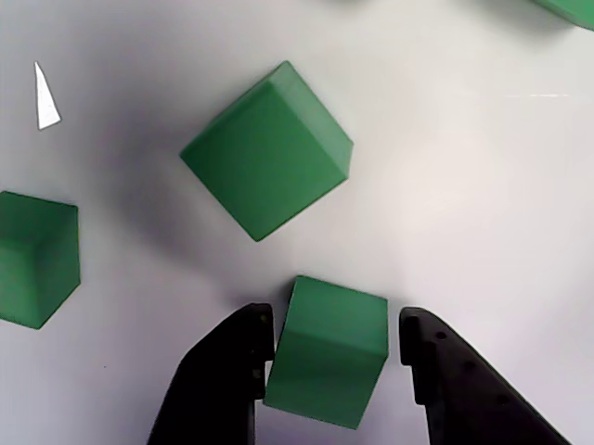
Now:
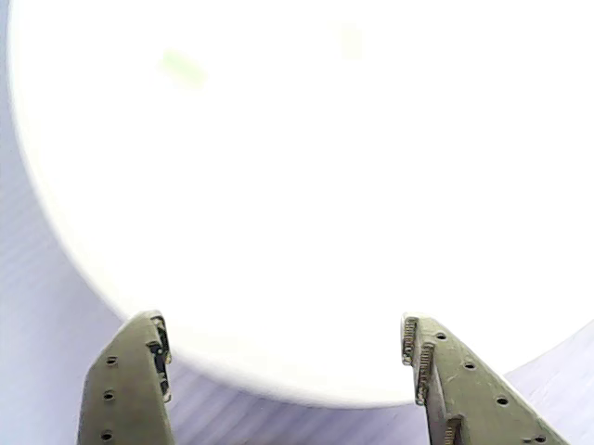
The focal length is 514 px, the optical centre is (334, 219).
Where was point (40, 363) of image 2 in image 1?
out of view
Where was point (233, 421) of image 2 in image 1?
out of view
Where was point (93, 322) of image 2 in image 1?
out of view
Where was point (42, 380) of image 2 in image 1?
out of view
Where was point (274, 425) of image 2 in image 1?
out of view
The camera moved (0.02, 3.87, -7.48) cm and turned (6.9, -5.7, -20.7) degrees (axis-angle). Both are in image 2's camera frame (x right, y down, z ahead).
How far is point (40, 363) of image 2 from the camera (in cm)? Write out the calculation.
In image 1: out of view, so can't triangulate
Depth by eye ≈ 23.2 cm
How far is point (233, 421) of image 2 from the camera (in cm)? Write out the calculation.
In image 1: out of view, so can't triangulate
Depth by eye ≈ 21.3 cm
